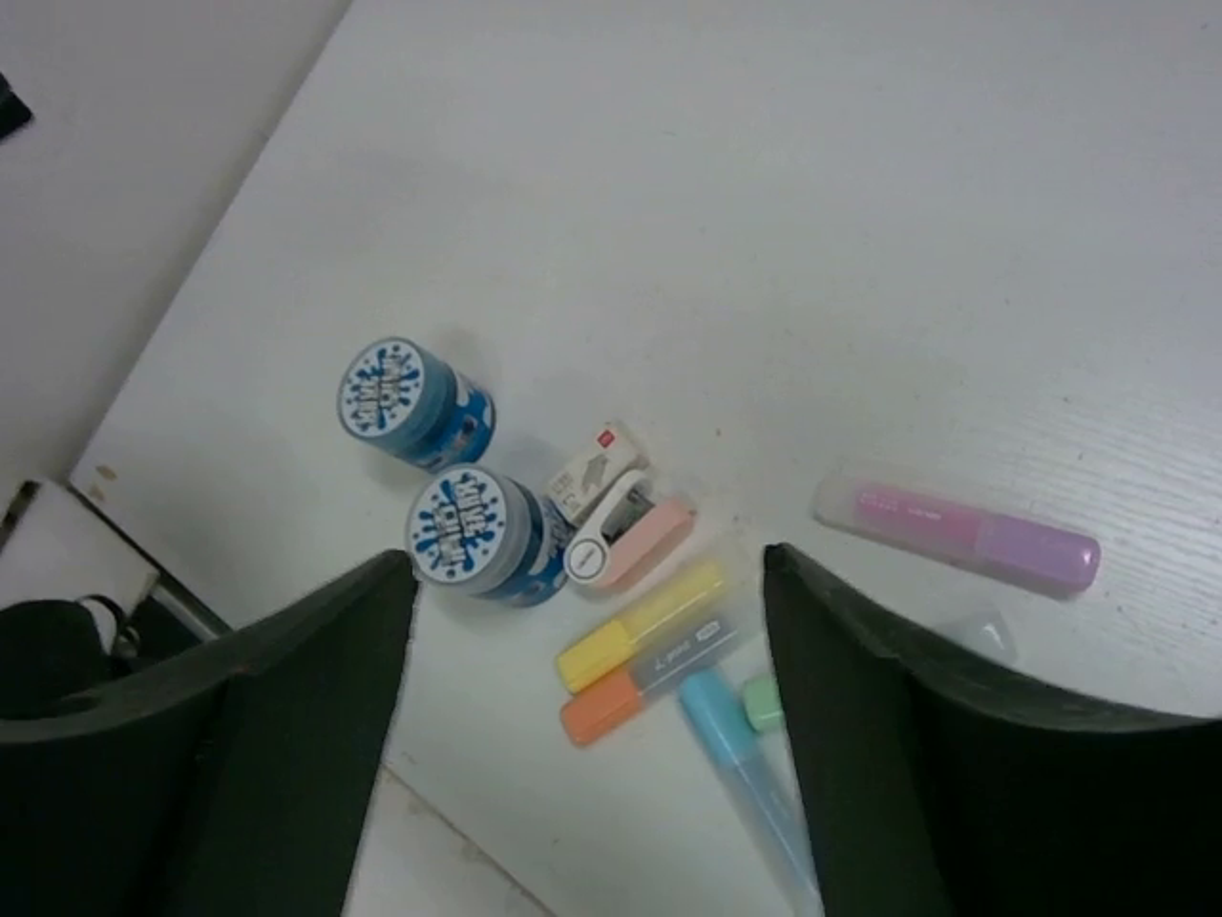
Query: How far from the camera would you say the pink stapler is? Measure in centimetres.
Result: 37.9
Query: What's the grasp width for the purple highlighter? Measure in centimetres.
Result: 2.9
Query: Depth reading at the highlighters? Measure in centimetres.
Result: 37.5
